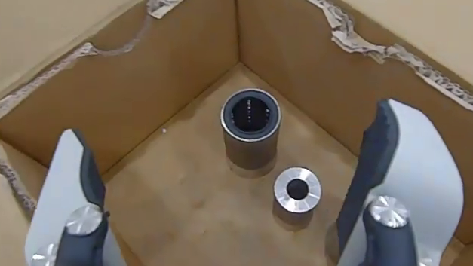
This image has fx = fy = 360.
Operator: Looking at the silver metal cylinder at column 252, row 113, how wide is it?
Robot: 4.6 centimetres
